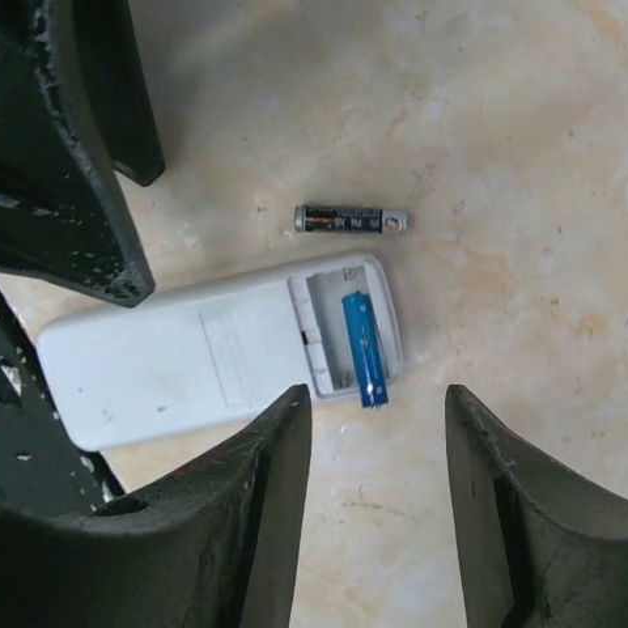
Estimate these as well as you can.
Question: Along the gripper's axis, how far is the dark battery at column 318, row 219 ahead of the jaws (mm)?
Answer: approximately 81 mm

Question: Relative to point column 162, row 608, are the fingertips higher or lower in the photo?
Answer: higher

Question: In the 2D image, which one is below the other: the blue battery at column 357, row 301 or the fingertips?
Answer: the fingertips

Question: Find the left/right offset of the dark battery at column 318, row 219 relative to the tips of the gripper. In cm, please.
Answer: left by 2.4 cm

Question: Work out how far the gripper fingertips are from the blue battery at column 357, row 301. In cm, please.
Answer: approximately 6.6 cm

